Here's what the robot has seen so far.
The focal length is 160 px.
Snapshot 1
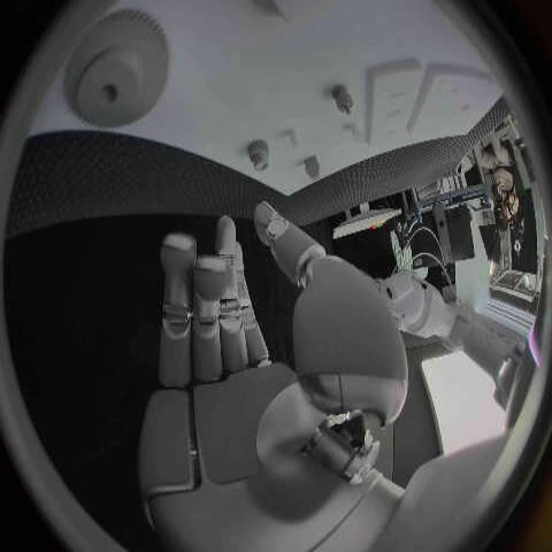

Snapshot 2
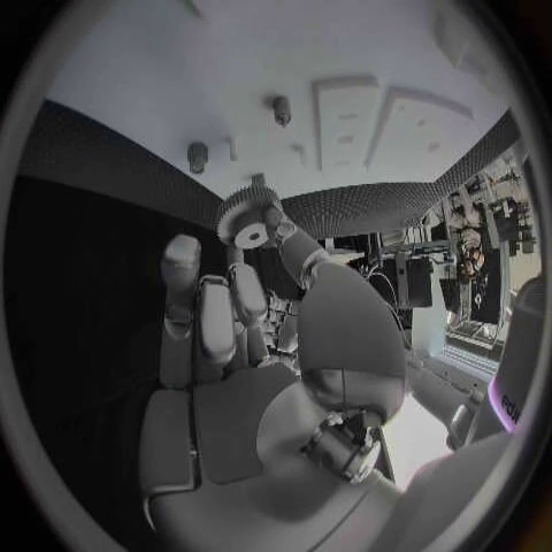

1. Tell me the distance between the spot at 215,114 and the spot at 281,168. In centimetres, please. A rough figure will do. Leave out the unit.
10
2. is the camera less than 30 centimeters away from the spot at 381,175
yes
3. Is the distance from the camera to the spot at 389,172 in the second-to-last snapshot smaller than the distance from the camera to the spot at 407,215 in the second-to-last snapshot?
yes
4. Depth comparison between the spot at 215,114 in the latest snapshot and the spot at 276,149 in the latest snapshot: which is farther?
spot at 276,149 in the latest snapshot
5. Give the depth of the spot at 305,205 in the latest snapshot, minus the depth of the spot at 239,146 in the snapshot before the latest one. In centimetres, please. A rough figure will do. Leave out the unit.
17
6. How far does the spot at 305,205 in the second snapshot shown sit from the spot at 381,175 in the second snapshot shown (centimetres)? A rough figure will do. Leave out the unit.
16
